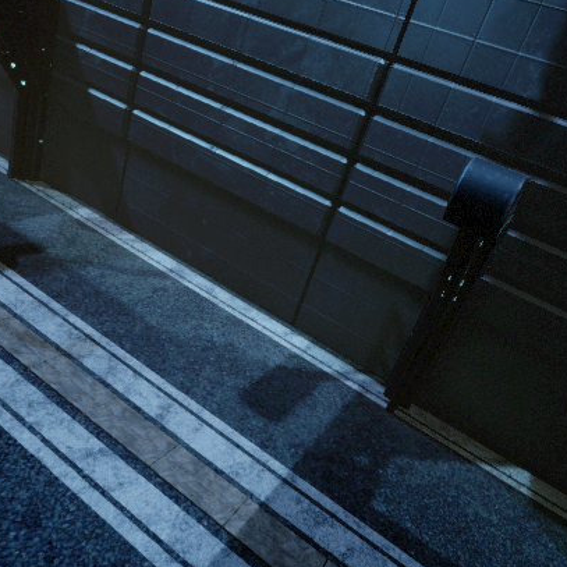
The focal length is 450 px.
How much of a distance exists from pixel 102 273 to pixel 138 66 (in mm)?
5262

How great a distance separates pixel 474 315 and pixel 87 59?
11215 millimetres

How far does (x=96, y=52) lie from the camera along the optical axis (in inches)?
457

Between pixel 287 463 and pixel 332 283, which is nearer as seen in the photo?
pixel 287 463

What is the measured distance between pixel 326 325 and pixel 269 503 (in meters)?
4.61

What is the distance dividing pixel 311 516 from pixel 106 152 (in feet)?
34.5

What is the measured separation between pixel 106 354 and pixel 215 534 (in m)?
3.61

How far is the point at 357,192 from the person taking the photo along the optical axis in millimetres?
8801

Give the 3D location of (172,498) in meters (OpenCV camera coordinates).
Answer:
(-1.37, 2.69, 5.72)

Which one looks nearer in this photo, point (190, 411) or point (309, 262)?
point (190, 411)

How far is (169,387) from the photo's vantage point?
744 centimetres

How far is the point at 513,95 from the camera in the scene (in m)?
7.44

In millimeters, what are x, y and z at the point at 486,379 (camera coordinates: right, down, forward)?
(3996, 1881, 8446)

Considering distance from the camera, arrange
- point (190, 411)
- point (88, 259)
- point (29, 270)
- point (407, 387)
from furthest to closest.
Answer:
point (88, 259) > point (29, 270) > point (407, 387) > point (190, 411)

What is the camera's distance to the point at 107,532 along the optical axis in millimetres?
5093

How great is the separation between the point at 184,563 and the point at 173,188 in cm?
861

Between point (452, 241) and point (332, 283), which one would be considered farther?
point (332, 283)

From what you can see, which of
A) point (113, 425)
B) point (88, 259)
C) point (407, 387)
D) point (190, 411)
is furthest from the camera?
point (88, 259)

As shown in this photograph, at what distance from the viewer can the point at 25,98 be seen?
12.4m

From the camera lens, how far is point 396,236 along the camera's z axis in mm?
8599

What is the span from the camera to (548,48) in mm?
6881

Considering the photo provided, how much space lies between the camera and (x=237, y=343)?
30.2ft

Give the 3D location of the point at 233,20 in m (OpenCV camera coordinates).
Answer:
(-1.02, -5.51, 9.41)
